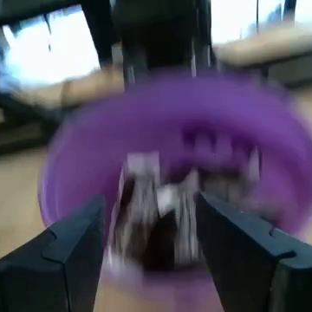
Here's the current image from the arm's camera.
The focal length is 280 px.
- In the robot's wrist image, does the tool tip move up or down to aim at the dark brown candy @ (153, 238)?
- Down
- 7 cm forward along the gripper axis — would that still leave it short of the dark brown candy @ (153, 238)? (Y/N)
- N
